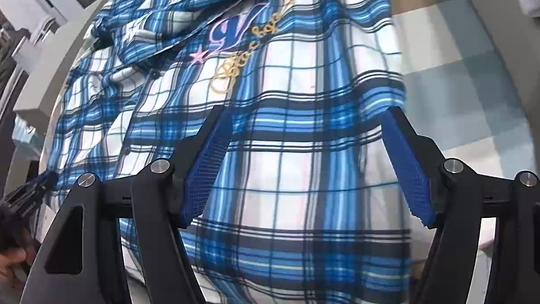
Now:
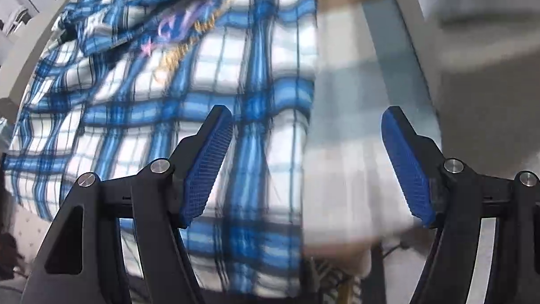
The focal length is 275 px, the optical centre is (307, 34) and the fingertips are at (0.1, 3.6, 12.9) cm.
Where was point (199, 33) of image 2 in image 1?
[259, 37]
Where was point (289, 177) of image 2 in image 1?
[394, 192]
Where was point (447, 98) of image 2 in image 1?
out of view
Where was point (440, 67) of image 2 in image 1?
out of view
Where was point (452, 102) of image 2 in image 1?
out of view
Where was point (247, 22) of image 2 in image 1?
[315, 24]
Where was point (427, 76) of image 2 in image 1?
[516, 77]
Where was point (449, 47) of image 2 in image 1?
out of view
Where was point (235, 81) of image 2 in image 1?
[311, 88]
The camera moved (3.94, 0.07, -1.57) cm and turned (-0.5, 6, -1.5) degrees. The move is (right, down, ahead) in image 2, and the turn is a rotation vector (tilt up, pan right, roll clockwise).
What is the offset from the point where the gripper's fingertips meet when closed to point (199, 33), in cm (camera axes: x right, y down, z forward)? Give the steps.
Same point in image 1: (259, 37)
Lens distortion: too large to triangulate
Depth by eye ≈ 26.7 cm
Right of the camera ≈ -11.1 cm
Down from the camera ≈ -0.1 cm
Offset = (right, down, depth) - fingertips = (-11.1, -0.1, 26.7) - (0.1, 3.6, 12.9) = (-11.2, -3.7, 13.8) cm
Between the fingers? no
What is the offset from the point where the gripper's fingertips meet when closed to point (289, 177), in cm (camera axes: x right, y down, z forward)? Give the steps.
Same point in image 1: (394, 192)
Lens distortion: too large to triangulate
Depth by eye ≈ 14.8 cm
Right of the camera ≈ -1.1 cm
Down from the camera ≈ 8.5 cm
Offset = (right, down, depth) - fingertips = (-1.1, 8.5, 14.8) - (0.1, 3.6, 12.9) = (-1.2, 4.9, 1.9) cm
Between the fingers? no
